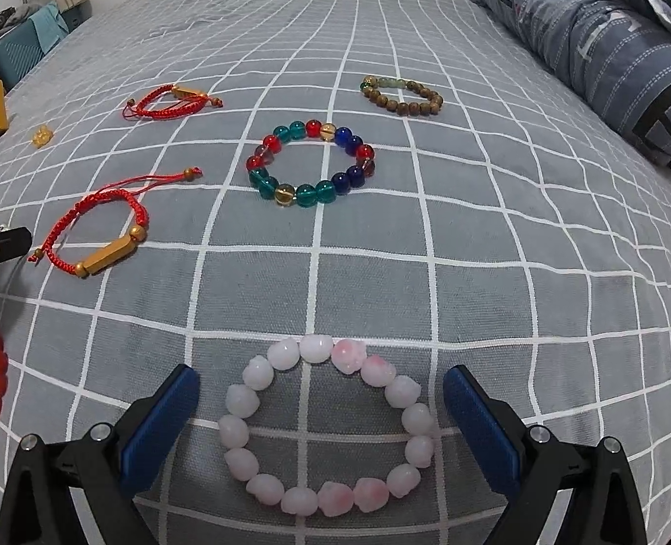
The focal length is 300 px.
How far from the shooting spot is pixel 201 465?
0.267 feet

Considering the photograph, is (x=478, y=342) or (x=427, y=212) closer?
(x=478, y=342)

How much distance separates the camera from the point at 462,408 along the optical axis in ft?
0.284

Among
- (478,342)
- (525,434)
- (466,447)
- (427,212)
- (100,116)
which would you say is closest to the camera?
(525,434)

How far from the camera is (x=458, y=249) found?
13.1cm

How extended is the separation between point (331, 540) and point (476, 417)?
6.3 centimetres

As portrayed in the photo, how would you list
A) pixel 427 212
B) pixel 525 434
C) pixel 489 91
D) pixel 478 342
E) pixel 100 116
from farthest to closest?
pixel 489 91, pixel 100 116, pixel 427 212, pixel 478 342, pixel 525 434

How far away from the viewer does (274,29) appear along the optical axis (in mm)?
322

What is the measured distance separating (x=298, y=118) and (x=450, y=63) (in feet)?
0.765

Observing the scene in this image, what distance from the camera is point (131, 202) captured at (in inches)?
5.07

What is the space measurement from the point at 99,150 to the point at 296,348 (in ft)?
0.676

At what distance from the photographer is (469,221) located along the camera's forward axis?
14.0 cm

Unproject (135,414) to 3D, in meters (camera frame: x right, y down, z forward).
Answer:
(-0.057, 0.040, 0.066)

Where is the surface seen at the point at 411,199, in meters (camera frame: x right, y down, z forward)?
(0.038, -0.036, 0.144)

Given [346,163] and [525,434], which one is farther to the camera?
[346,163]

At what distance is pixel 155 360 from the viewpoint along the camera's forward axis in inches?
3.88

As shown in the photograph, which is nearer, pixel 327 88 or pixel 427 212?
pixel 427 212

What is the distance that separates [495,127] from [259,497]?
0.260m

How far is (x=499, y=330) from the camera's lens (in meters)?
0.112

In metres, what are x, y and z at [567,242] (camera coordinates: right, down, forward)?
(0.138, -0.020, 0.140)

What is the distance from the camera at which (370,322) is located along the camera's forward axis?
112 millimetres

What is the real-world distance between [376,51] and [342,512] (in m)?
0.377

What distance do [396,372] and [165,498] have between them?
0.321 ft
